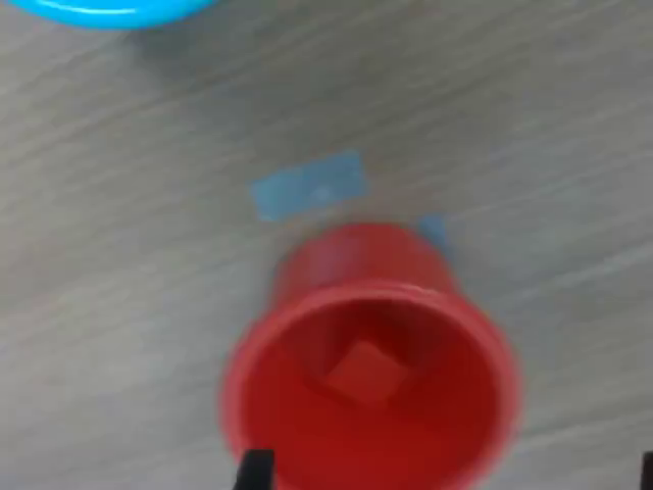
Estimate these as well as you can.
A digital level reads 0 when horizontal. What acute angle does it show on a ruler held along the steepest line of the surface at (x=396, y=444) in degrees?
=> approximately 89°
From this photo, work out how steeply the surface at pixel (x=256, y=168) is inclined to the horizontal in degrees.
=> approximately 0°
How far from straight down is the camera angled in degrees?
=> approximately 24°
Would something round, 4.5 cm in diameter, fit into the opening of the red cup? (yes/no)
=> yes
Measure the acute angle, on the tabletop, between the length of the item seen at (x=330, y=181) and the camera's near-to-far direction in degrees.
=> approximately 72°
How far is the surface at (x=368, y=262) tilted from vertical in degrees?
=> approximately 9°
